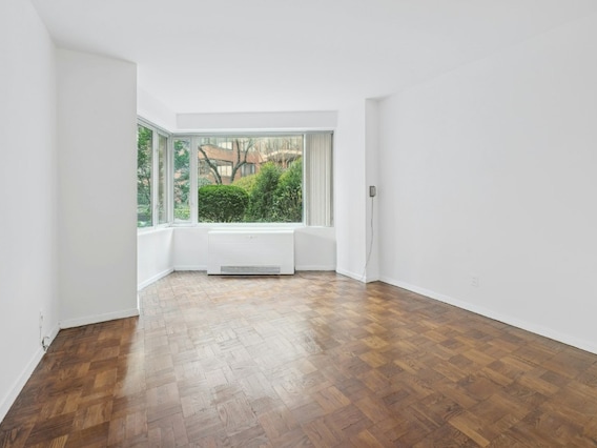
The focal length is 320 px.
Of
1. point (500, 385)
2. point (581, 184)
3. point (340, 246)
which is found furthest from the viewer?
point (340, 246)

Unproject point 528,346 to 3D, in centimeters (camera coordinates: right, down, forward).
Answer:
(179, 96, 253)

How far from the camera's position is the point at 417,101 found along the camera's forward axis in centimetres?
391

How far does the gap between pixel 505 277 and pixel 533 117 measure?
4.72ft

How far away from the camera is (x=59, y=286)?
2.76 meters

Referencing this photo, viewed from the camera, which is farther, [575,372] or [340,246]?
[340,246]

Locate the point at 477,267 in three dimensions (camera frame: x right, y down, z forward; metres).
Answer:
(1.81, 0.44, 3.27)

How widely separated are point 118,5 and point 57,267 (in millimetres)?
2151

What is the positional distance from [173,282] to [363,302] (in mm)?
2635

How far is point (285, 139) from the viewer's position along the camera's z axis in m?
5.48

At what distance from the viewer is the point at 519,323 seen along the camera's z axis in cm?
292

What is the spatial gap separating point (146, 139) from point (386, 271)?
3.94 m

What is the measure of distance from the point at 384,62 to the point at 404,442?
3188 mm

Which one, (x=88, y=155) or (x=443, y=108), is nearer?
(x=88, y=155)

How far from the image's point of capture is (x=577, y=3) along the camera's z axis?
2.30 meters

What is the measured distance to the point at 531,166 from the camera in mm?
2812

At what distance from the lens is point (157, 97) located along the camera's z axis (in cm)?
423

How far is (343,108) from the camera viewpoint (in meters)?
4.87

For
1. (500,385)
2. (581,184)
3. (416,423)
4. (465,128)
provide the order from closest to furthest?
(416,423) → (500,385) → (581,184) → (465,128)

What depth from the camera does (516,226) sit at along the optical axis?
293cm

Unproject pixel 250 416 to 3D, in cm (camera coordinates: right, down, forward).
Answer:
(-25, 101, 166)

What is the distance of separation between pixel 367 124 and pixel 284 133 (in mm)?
1534

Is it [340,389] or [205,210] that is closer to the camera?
[340,389]
